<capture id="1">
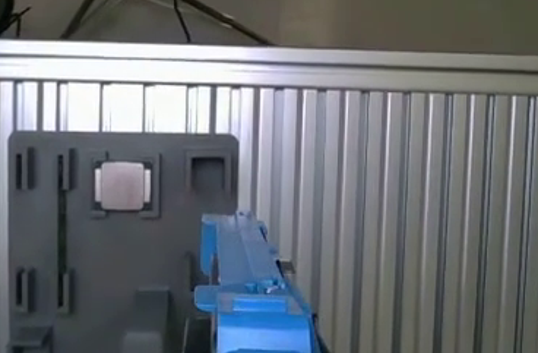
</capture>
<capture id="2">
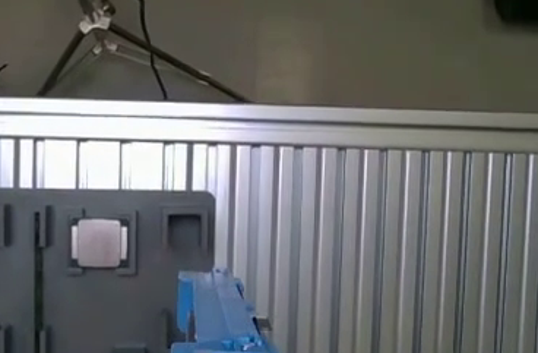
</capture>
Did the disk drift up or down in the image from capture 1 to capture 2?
Down.
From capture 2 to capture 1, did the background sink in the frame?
No.
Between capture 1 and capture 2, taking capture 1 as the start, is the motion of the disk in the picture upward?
No.
